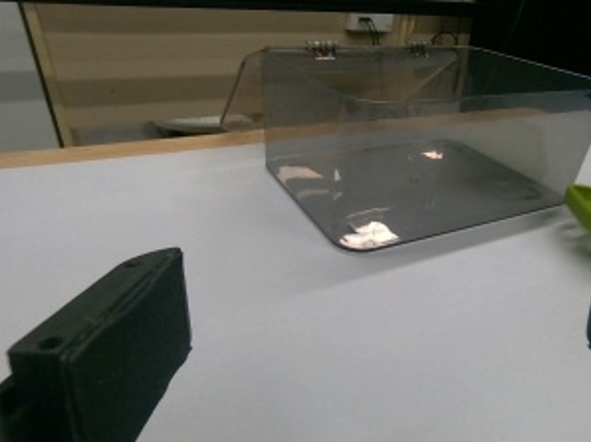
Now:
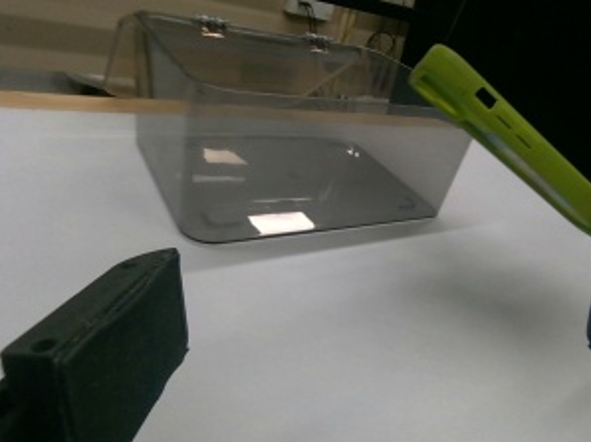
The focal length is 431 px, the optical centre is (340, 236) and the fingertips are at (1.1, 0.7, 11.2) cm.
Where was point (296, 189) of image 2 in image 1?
[422, 192]
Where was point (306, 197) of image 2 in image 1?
[434, 198]
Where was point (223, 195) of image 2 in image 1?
[364, 205]
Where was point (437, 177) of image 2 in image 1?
[559, 164]
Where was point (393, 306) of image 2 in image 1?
[534, 303]
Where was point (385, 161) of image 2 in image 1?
[498, 156]
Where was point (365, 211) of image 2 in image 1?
[493, 206]
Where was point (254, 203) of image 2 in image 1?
[392, 209]
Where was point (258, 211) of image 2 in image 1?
[398, 216]
